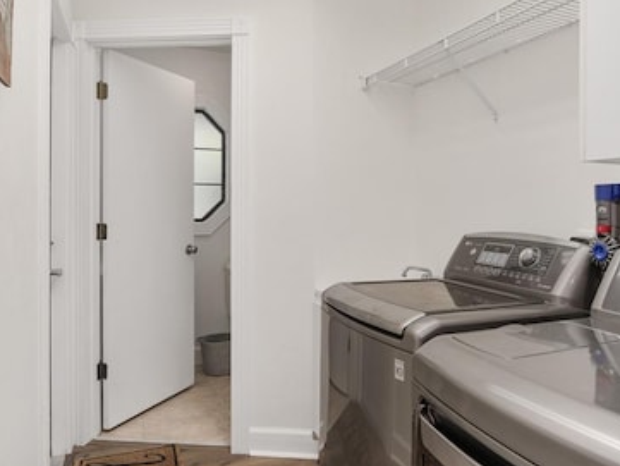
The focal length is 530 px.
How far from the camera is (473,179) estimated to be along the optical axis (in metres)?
2.27

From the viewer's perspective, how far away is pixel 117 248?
3.03 metres

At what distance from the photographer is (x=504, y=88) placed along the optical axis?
2.08 m

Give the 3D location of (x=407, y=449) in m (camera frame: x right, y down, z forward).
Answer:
(0.23, 0.50, 1.21)

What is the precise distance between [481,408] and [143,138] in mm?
2740

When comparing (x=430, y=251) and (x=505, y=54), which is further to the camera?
(x=430, y=251)

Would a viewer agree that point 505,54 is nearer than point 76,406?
Yes

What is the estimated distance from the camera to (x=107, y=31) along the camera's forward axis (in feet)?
8.97

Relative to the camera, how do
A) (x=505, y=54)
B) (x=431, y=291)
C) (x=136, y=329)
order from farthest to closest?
(x=136, y=329) > (x=505, y=54) > (x=431, y=291)

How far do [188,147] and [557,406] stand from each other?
313cm

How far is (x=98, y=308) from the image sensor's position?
9.76 ft

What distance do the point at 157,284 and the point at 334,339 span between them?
1.85m

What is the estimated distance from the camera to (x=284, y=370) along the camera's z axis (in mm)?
2672

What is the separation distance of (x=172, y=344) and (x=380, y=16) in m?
2.30

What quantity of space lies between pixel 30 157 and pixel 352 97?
1.52 meters

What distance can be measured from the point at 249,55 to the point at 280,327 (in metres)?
1.36

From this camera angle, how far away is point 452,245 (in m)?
2.42

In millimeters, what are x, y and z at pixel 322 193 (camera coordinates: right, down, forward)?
(69, -198, 2613)

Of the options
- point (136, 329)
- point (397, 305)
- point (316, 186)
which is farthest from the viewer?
point (136, 329)

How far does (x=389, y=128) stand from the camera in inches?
107

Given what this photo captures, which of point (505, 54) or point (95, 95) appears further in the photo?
point (95, 95)

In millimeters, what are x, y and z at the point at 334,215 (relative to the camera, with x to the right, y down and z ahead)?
(130, -88, 2635)

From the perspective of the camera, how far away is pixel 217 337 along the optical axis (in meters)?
3.99
